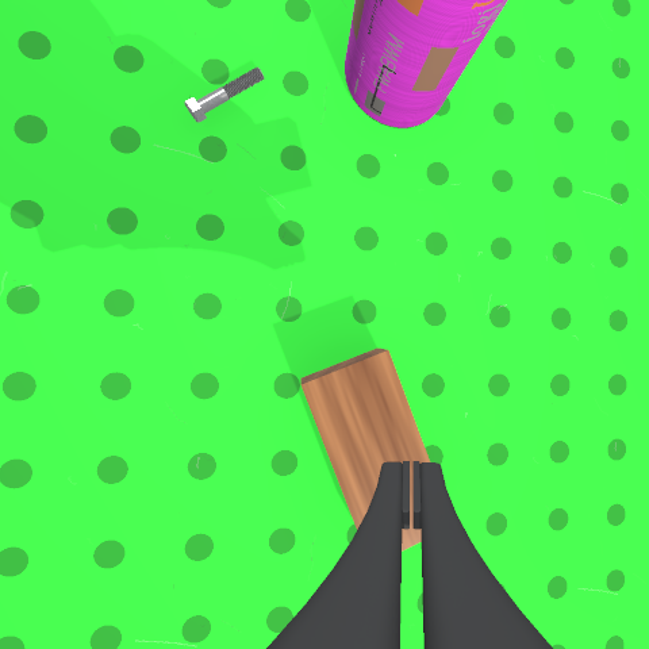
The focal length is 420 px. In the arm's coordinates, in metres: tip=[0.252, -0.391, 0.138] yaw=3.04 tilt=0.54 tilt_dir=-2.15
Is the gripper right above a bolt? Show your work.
Bolt: at (222, 95)
Spot straight below the gripper: (380, 431)
Offset right in the picture ≈ -0.069 m
Offset up in the picture ≈ 0.151 m
Picture right, in the arm's axes = (cos(yaw), sin(yaw)) = (cos(3.04), sin(3.04)) = (-0.995, 0.101)
Picture up, in the arm's axes = (-sin(yaw), cos(yaw)) = (-0.101, -0.995)
Move = offset right × picture right + offset up × picture up = -0.069 × (-0.995, 0.101) + 0.151 × (-0.101, -0.995) = (0.053, -0.157) m
New position = tip + move = (0.252, -0.391) + (0.053, -0.157) = (0.305, -0.548) m
Length of the move = √(0.053² + (-0.157)²) = 0.166 m
Lined up (within 0.02 m)? 0.166 ≥ 0.02, so no
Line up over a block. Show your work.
Block: at (365, 427)
Spot straight below the gripper: (380, 431)
Offset right in the picture ≈ -0.007 m
Offset up in the picture ≈ 0.001 m
Picture right, in the arm's axes = (cos(yaw), sin(yaw)) = (cos(3.04), sin(3.04)) = (-0.995, 0.101)
Picture up, in the arm's axes = (-sin(yaw), cos(yaw)) = (-0.101, -0.995)
Move = offset right × picture right + offset up × picture up = -0.007 × (-0.995, 0.101) + 0.001 × (-0.101, -0.995) = (0.007, -0.002) m
New position = tip + move = (0.252, -0.391) + (0.007, -0.002) = (0.259, -0.393) m
Length of the move = √(0.007² + (-0.002)²) = 0.007 m
Lined up already (within 0.02 m)? 0.007 < 0.02, so yes
